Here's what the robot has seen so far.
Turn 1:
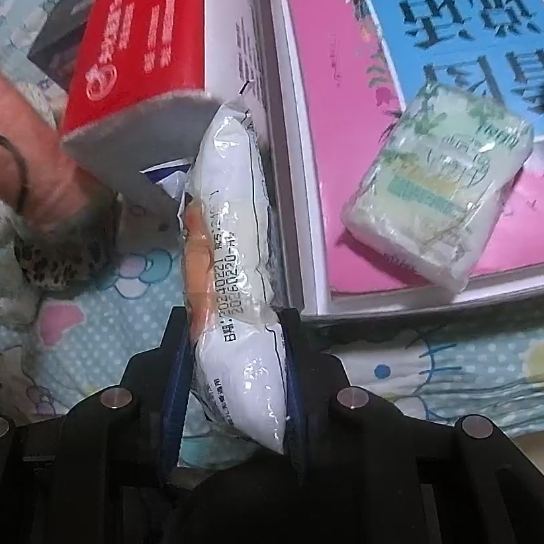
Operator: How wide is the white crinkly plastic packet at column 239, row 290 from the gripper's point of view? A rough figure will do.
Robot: ~24 millimetres
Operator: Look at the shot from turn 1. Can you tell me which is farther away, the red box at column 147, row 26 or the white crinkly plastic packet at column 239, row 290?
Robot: the red box
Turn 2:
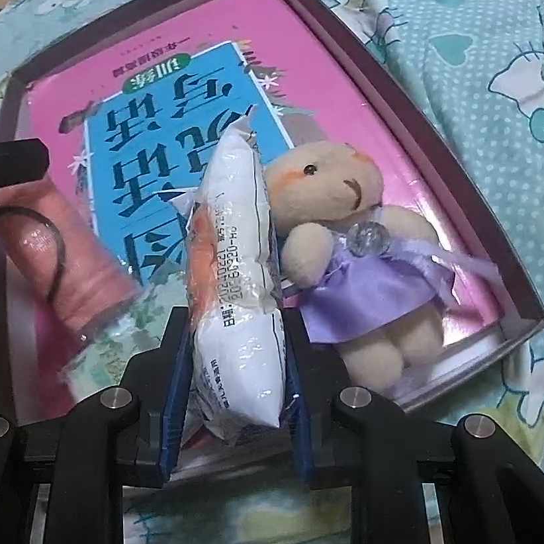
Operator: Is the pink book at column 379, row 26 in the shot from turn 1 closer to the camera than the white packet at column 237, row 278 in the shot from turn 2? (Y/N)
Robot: N
